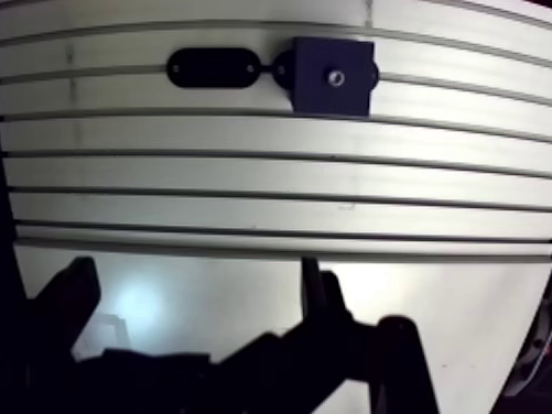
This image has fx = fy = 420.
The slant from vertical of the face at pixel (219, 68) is 73°.
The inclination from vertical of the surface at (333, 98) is 88°.
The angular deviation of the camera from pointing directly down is 20°.
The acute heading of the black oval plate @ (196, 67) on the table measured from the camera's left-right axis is 2°.
